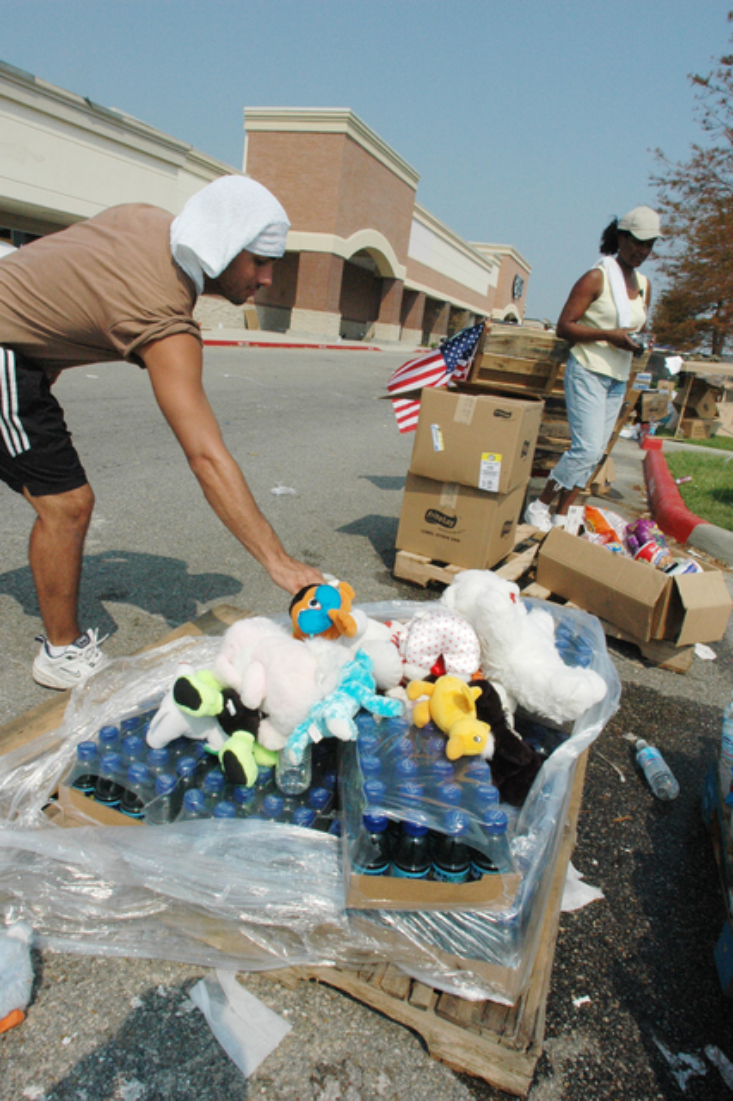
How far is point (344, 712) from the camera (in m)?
1.65
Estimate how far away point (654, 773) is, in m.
2.38
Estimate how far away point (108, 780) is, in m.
1.73
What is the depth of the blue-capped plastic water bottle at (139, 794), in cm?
166.3
